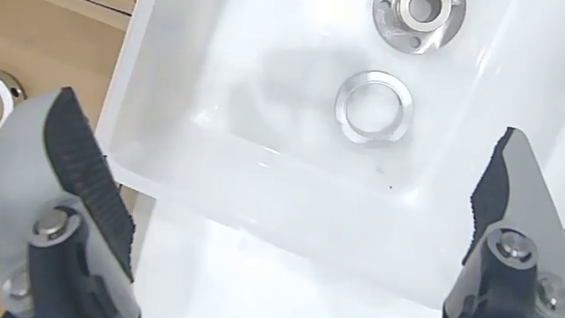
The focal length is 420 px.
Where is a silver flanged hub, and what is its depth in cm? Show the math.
Position in the image: (420, 0)
Edges: (373, 7), (464, 7)
Apparent span = 464 − 373 = 91 px
Physical span ≈ 5.4 cm
Distance = focal length × physical span / apparent span = 420 × 5.4 / 91 = 24.9 cm
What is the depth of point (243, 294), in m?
0.312
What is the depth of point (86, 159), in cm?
10.1
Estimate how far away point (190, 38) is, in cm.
27.4
